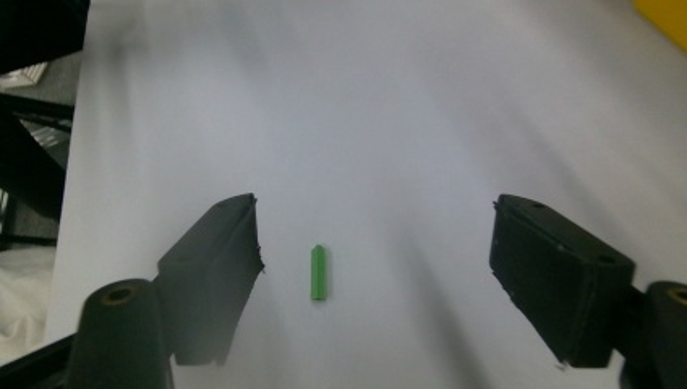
From the camera, how far is the small green peg located at column 318, row 273? [m]
0.168 meters
From the camera, how far is the spot at column 358, row 367? [m]
0.147 meters
From the camera, how far is the spot at column 88, row 80? [m]
0.262 meters
From the camera, how far is the spot at column 410, row 42? [m]
0.231 meters
From the camera, how far is the spot at column 428, row 286? [m]
0.158 meters
From the camera, how far is the spot at column 67, row 182? [m]
0.217 meters
